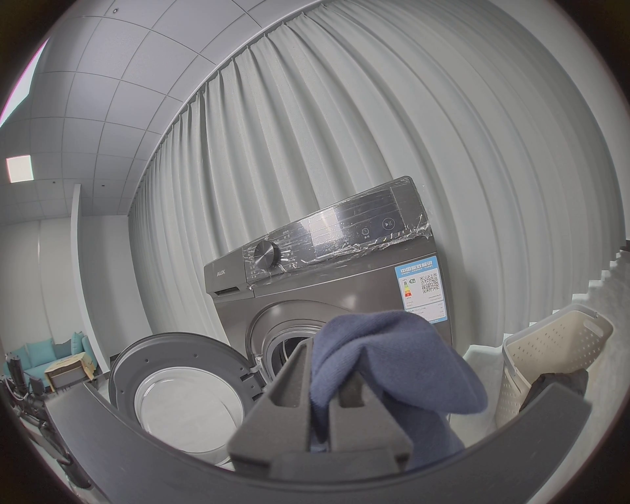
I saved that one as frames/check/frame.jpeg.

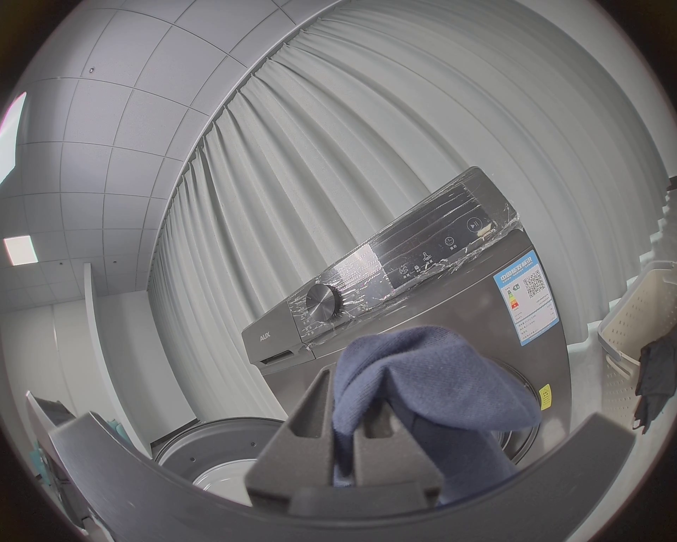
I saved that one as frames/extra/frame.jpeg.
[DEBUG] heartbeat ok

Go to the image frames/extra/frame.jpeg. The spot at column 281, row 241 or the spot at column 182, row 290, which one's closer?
the spot at column 281, row 241
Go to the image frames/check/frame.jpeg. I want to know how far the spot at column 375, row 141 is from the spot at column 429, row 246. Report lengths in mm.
787 mm
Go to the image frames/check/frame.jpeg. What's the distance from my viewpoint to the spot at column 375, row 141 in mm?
762 mm
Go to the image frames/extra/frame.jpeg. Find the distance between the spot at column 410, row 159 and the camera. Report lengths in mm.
730 mm
